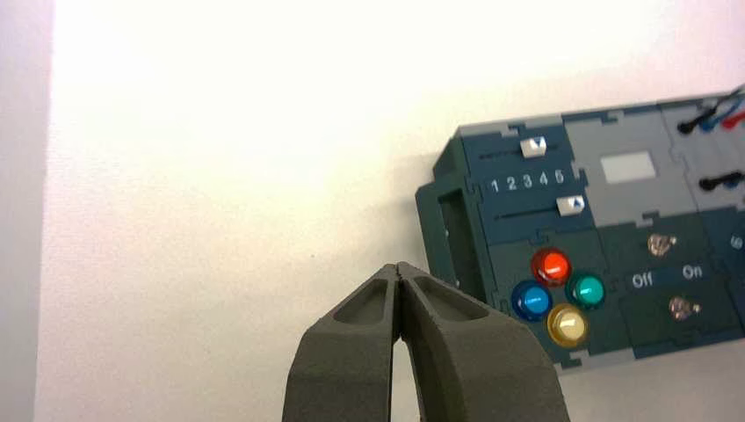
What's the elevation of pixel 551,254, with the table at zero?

~9.4 centimeters

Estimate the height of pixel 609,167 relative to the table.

~8.5 centimeters

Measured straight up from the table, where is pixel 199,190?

~0.0 centimeters

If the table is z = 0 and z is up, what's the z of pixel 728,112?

~9.2 centimeters

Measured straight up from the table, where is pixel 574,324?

~9.3 centimeters

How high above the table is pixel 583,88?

~0.0 centimeters

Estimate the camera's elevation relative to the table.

~39.2 centimeters

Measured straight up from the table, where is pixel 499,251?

~8.6 centimeters

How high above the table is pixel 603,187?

~8.5 centimeters

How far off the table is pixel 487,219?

~8.7 centimeters

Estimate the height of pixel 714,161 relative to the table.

~8.6 centimeters

